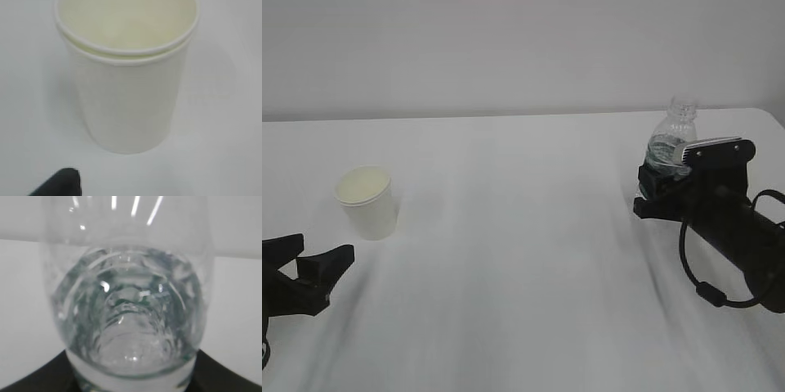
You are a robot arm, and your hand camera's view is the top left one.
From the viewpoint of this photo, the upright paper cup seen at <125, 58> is 171 mm away.
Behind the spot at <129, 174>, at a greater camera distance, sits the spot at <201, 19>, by 102 mm.
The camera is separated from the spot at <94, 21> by 208 mm.
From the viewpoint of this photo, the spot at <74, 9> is 195 mm away.
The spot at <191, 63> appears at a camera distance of 285 mm.
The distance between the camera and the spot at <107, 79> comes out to 182 mm.
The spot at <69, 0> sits 194 mm from the camera.
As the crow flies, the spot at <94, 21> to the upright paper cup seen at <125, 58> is 46 mm.
